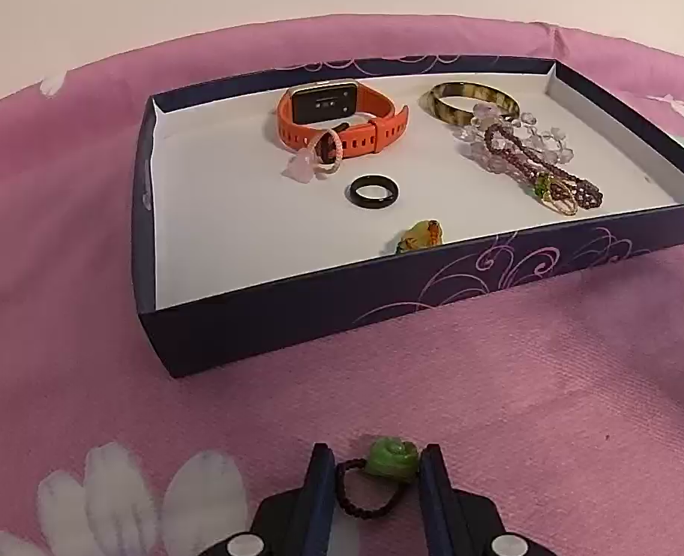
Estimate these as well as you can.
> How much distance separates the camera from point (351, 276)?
139 mm
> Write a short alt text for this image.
A gripper holding a beaded ring near a box of jewellery on pink cloth.
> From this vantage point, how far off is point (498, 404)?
137 mm
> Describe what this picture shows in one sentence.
A gripper holds a small black beaded ring with a green rose-like decoration in front of a shallow dark box holding a smartwatch, rings and bracelets on a pink floral cloth.
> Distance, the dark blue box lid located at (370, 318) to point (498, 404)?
52 mm
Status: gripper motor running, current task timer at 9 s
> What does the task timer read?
9 s
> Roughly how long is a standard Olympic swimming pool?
50 metres
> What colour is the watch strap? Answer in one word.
Orange
